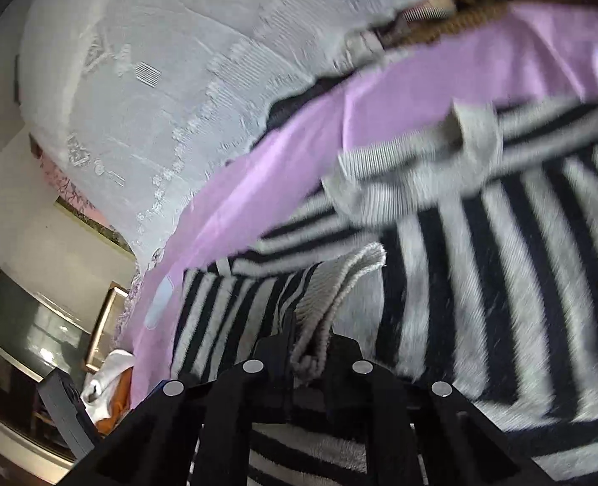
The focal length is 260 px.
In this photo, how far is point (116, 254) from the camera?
4.762ft

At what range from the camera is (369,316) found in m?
0.133

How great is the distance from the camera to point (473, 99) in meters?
0.148

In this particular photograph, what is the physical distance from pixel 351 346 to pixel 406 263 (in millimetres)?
60

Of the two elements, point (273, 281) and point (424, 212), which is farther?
point (273, 281)

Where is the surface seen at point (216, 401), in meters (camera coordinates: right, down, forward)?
(-0.025, 0.046, 0.064)

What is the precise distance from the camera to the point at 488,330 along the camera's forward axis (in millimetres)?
83

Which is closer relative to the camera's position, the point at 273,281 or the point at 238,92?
the point at 273,281

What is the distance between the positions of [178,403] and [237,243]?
293mm

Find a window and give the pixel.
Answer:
[25, 344]

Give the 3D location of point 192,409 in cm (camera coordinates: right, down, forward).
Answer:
(-3.5, 5.3, 6.5)

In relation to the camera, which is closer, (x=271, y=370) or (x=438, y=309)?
(x=271, y=370)

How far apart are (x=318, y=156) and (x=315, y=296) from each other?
20.7 cm

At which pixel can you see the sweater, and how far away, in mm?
[495, 281], 90 mm

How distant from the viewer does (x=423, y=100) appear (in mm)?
190

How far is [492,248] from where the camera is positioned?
0.099 m

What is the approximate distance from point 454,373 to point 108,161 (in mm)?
980

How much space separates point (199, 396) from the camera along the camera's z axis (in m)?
0.071

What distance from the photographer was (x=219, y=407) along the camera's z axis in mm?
61

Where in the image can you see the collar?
(432, 163)
